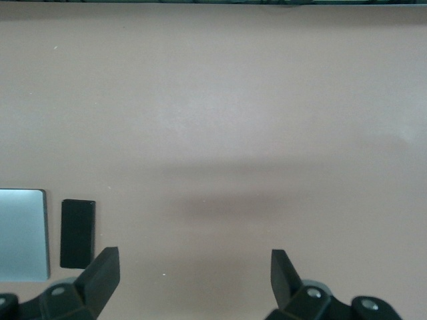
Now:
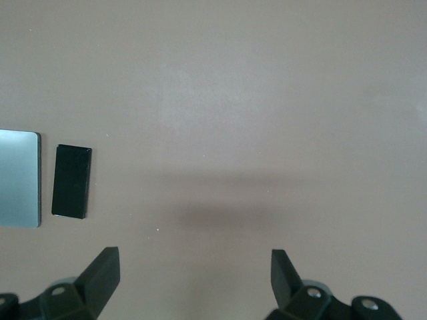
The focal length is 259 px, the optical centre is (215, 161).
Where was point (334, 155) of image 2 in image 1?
[330, 191]
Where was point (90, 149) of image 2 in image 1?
[94, 202]
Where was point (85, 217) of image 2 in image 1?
hidden
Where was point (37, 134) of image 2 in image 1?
[42, 191]
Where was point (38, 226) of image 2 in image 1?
[47, 278]
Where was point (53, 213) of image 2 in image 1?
[61, 266]
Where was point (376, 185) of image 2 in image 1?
[373, 217]
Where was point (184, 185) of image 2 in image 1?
[187, 230]
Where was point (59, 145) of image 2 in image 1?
[64, 200]
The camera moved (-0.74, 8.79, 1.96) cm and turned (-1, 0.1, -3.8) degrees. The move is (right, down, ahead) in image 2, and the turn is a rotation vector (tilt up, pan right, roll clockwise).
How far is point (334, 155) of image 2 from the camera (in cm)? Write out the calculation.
Same point in image 1: (330, 191)
Lens distortion: small
With the camera's turn undone = (330, 191) rotated by (1, -0.1, 3.8) degrees = (327, 194)
Shift in y = 194 - 155 = 39 px
Pixels from centre = 194 - 161 = 33 px
Depth = (focal length · move down - pixels from centre · move ahead) / shift = (259 · 8.79 - 33 · 1.96) / 39 = (2276.61 - 64.68) / 39 = 2211.93 / 39 = 56.7 cm
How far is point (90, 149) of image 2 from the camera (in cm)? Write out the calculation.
Same point in image 1: (94, 202)
Lens distortion: small
With the camera's turn undone = (94, 202) rotated by (1, -0.1, 3.8) degrees = (91, 189)
Shift in y = 189 - 149 = 40 px
Pixels from centre = 189 - 161 = 28 px
Depth = (focal length · move down - pixels from centre · move ahead) / shift = (259 · 8.79 - 28 · 1.96) / 40 = (2276.61 - 54.88) / 40 = 2221.73 / 40 = 55.5 cm
